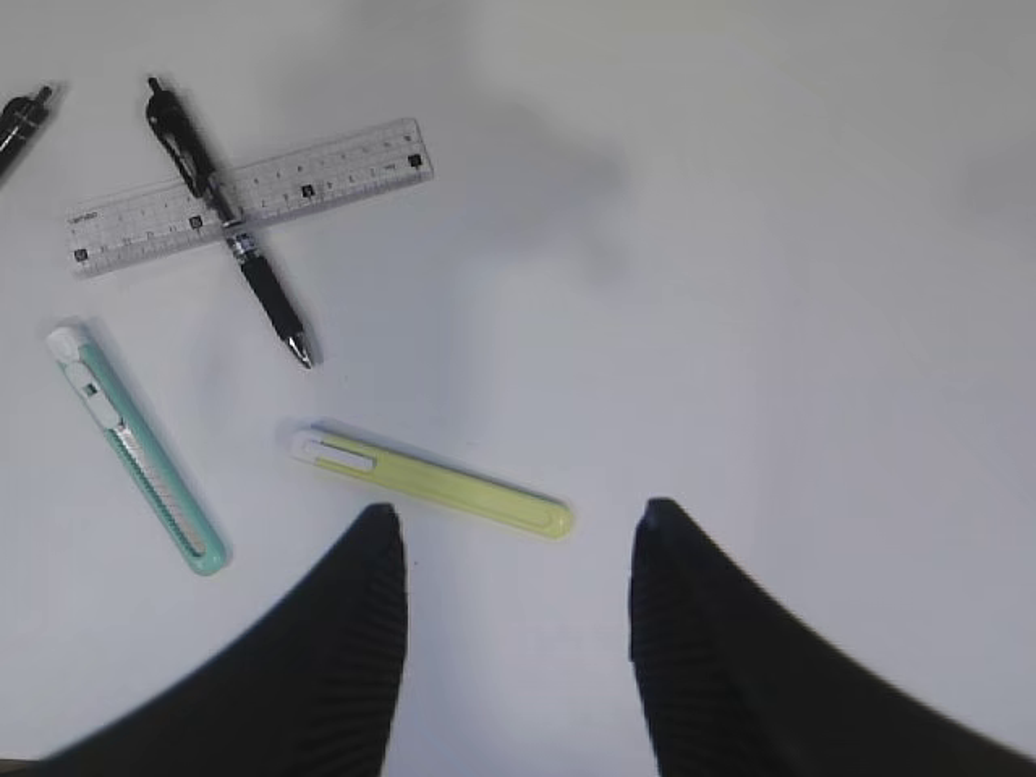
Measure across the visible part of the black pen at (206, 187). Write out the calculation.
Real size ≈ 14.7 cm
Edge pixels: (149, 84), (305, 366)
Size in the image = √((305 − 149)² + (366 − 84)²) = 322 px
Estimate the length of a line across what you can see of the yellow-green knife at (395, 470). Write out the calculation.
Real size ≈ 12.8 cm
Edge pixels: (294, 439), (571, 524)
Size in the image = √((571 − 294)² + (524 − 439)²) = 290 px
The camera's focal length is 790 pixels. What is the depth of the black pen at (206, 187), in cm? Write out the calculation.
Depth = focal length × real size ÷ size in the image = 790 × 14.7 ÷ 322 = 36.1 cm
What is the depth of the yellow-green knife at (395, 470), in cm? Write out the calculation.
Depth = focal length × real size ÷ size in the image = 790 × 12.8 ÷ 290 = 34.9 cm
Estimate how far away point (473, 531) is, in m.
0.361
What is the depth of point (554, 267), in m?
0.360
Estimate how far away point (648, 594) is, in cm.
10.6
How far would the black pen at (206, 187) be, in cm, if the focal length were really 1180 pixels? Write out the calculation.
Depth = focal length × real size ÷ size in the image = 1180 × 14.7 ÷ 322 = 53.9 cm
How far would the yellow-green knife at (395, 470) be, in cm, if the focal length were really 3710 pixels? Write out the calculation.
Depth = focal length × real size ÷ size in the image = 3710 × 12.8 ÷ 290 = 163.8 cm
